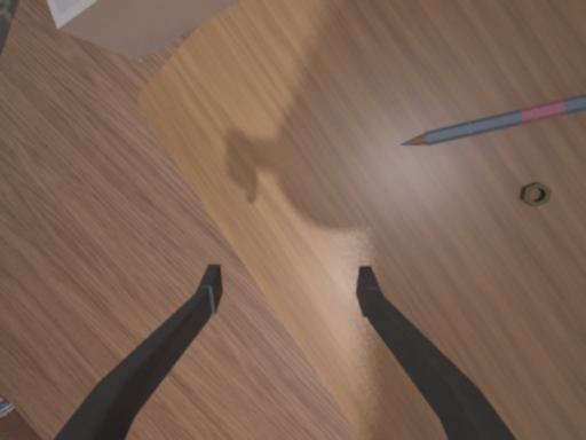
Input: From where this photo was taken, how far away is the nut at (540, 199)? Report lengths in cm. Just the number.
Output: 17.8
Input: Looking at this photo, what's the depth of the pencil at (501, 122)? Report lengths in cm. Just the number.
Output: 17.3
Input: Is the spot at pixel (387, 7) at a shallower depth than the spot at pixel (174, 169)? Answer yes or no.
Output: Yes.
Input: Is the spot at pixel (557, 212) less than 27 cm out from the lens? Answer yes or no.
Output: Yes.
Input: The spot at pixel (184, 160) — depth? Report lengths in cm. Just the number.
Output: 24.9
